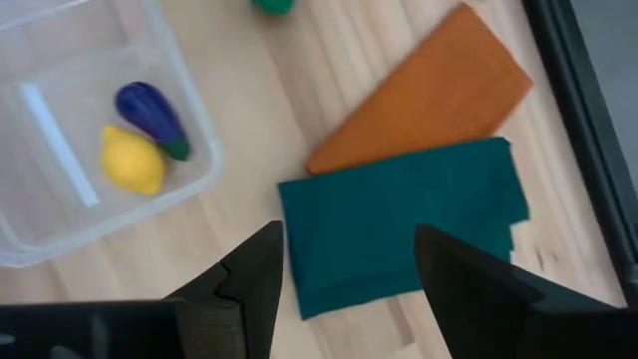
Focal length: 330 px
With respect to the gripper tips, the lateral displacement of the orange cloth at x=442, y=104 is 11.5 centimeters right.
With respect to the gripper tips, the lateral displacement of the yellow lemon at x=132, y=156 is 15.4 centimeters left.
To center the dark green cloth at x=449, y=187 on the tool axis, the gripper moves 11.9 centimeters right and 6.0 centimeters down.
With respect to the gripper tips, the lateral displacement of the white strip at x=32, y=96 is 25.2 centimeters left.
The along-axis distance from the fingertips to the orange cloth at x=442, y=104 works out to 23.5 centimeters.
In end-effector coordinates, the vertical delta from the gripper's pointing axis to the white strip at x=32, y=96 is 2.9 centimeters up.
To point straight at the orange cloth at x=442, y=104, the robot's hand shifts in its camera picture up.
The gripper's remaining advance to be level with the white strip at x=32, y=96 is 18.5 centimeters.
